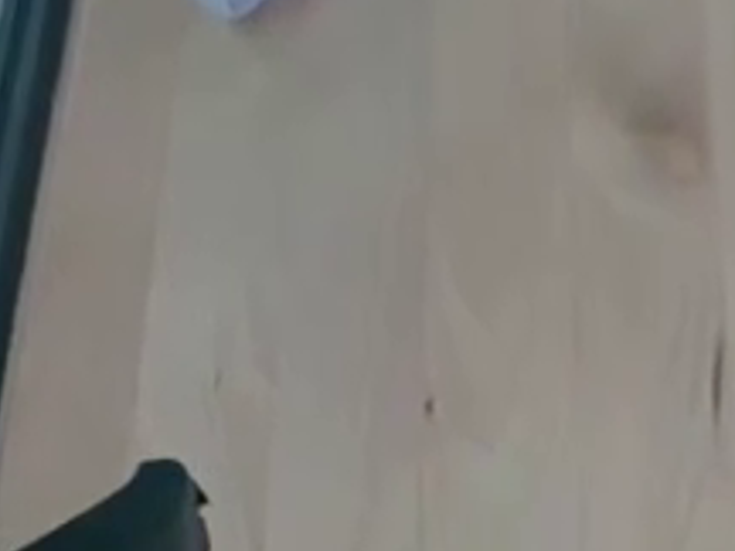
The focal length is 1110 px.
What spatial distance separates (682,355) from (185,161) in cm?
18.4

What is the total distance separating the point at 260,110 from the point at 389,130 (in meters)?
0.049

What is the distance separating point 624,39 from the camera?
1.254 ft

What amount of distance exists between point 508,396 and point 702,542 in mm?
71

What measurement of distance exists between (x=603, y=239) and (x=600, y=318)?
0.027 metres

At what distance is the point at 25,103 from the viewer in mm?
414

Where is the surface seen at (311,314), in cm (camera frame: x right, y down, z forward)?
(-1.8, 1.3, 36.0)

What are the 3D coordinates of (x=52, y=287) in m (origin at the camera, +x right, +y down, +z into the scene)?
(-0.108, 0.005, 0.384)

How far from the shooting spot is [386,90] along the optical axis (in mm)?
392

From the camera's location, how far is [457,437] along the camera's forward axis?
0.333m

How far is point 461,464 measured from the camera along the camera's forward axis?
1.079 feet

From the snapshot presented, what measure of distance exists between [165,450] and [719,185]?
0.196 m

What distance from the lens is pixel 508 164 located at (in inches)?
14.57

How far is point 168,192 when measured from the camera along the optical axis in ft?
1.287

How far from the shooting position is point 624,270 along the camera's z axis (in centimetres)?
34.6

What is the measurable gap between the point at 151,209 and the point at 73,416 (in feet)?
0.254

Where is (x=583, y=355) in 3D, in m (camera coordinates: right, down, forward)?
(0.067, 0.025, 0.336)

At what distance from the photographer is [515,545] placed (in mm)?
316
